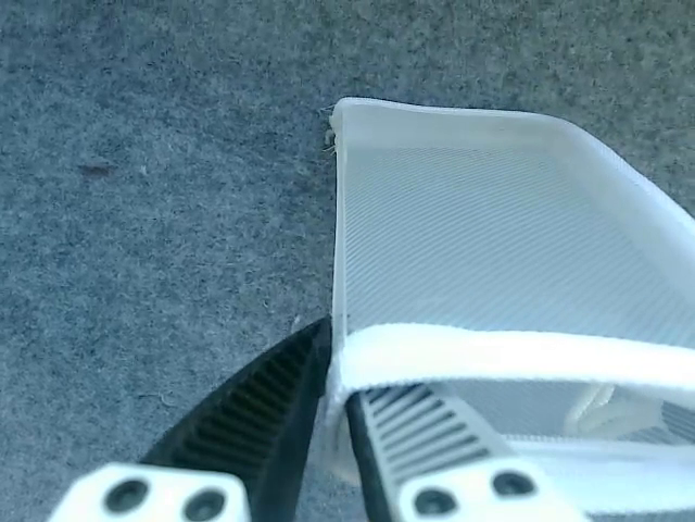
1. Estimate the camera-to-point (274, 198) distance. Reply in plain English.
11.1 inches, roughly.
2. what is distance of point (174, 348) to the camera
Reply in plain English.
Maybe 11.3 inches.
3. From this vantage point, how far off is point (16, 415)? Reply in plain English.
Looks like 11.4 inches.
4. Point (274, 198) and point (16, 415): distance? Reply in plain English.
~7.9 inches
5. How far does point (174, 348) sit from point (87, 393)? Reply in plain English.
Around 2.3 inches, point to point.
